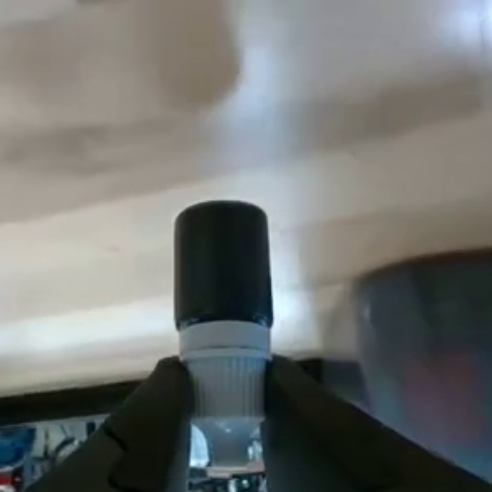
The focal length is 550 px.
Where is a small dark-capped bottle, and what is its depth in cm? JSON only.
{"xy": [221, 295], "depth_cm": 9.7}
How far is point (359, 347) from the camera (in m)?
0.206
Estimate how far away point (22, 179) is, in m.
0.124
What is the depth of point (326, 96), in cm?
10.7
